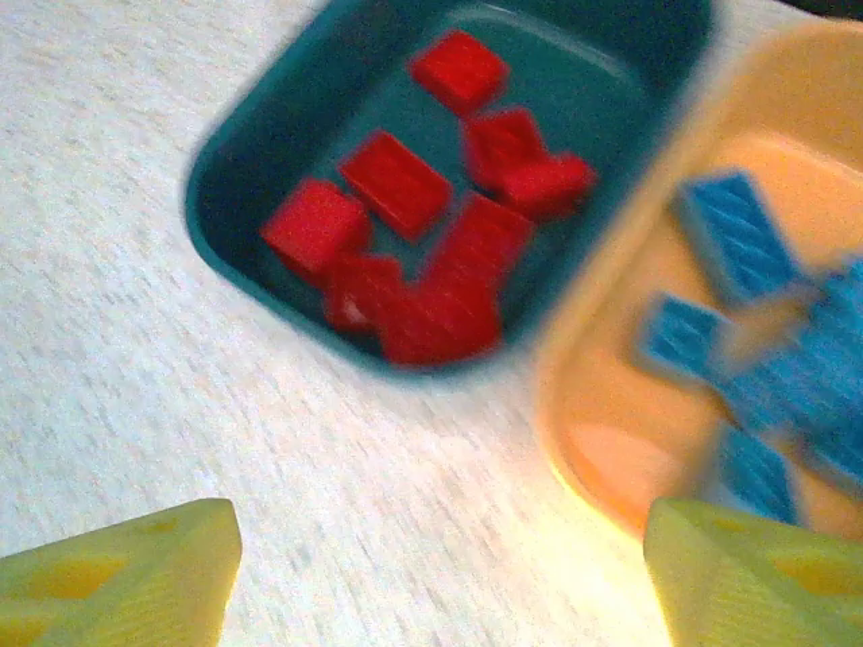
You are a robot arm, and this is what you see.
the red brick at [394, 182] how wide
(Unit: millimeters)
~34 millimeters
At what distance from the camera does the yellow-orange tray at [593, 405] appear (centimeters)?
~24.6 centimeters
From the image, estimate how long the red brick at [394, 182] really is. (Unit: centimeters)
~5.4 centimeters
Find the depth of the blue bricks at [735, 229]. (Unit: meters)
~0.244 meters
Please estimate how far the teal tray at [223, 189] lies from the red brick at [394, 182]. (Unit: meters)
~0.080 meters
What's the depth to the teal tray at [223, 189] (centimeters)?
~23.6 centimeters
